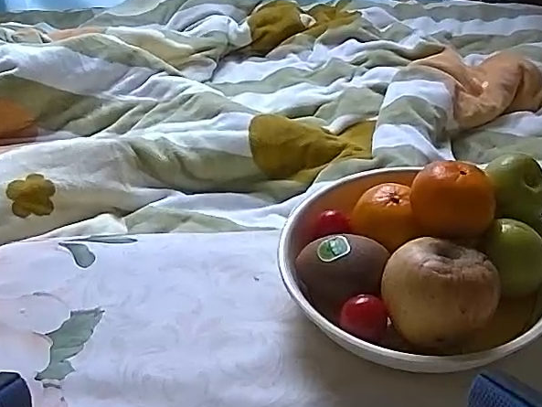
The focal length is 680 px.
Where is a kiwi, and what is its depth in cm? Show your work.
Pixel: (336, 267)
Opposite edges: (304, 290), (382, 246)
Size in pixels = sqrt((382 - 304)^2 + (290 - 246)^2) = 90 px
Actual size: about 5.7 cm
Depth = focal length * actual size / size in pixels = 680 * 5.7 / 90 = 43.1 cm
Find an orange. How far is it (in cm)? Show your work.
Pixel: (453, 197)
Opposite edges: (452, 161), (452, 238)
Size in pixels = 238 - 161 = 77 px
Actual size: about 4.9 cm
Depth = focal length * actual size / size in pixels = 680 * 4.9 / 77 = 43.3 cm
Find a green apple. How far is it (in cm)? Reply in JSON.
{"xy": [514, 246], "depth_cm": 41.1}
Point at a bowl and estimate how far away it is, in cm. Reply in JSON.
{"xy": [336, 197], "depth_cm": 50.3}
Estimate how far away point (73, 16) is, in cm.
136.7
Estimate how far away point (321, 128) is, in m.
0.982
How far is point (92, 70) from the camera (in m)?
1.029
